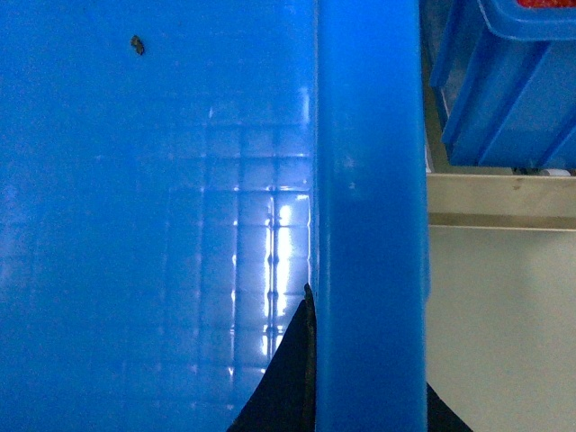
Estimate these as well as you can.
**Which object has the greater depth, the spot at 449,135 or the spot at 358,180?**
spot at 449,135

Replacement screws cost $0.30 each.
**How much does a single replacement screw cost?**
Each replacement screw costs $0.30.

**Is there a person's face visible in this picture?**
No, there isn't.

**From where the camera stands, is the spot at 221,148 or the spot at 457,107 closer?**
spot at 221,148

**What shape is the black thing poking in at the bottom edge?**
It tapers upward to a narrow point.

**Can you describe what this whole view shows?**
A smooth, shiny blue surface fills most of the view, with a rounded blue strip running vertically through it. On the right are beige areas and part of a blue container with something red at its top. A dark pointed shape, probably part of the gripper, reaches in from the bottom.

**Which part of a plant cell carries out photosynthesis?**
The chloroplast.

